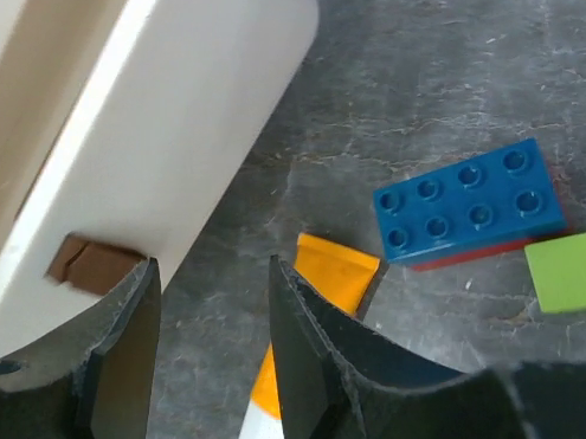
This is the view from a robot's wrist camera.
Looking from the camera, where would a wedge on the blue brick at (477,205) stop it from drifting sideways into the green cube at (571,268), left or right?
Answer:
right
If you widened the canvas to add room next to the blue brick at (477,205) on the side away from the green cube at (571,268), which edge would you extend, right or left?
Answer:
left
